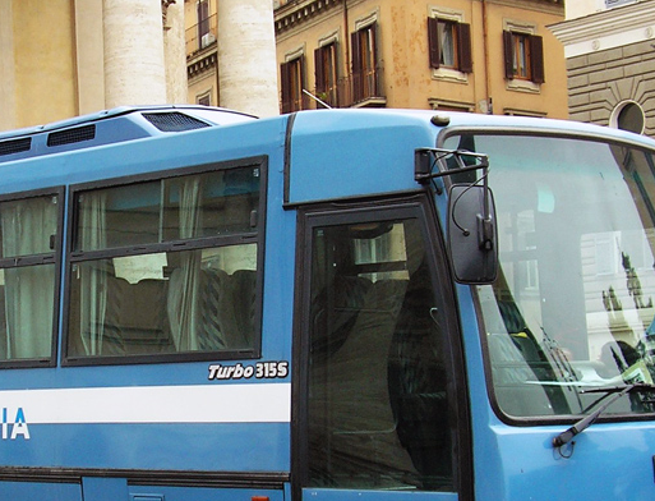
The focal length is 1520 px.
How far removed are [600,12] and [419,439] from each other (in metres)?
28.6

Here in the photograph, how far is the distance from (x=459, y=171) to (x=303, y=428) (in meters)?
1.36

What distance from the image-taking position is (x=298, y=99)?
156 ft

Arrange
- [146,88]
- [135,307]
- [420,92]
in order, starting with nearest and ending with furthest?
[135,307], [146,88], [420,92]

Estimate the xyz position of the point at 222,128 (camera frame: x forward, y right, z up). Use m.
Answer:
(7.35, -0.51, 0.59)

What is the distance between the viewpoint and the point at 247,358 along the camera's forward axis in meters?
6.99

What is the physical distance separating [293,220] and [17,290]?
6.36ft

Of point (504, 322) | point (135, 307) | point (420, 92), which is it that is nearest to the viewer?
point (504, 322)

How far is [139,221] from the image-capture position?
24.8 ft

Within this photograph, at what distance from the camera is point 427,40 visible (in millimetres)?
43436

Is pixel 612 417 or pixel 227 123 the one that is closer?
pixel 612 417

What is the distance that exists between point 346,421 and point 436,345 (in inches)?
22.4

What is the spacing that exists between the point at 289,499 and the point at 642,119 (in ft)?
90.0

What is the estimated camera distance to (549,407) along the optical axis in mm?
6274

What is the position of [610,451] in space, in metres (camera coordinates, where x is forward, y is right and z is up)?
(6.29, 1.16, -0.83)

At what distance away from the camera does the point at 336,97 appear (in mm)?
45503

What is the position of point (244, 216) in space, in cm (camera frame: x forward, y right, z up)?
(714, -39, 16)

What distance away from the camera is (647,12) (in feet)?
108

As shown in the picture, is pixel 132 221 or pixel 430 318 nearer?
pixel 430 318

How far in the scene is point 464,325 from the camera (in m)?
6.25

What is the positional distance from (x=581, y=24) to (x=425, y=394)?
94.9 feet

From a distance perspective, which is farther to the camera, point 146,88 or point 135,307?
point 146,88

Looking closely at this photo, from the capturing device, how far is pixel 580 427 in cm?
620
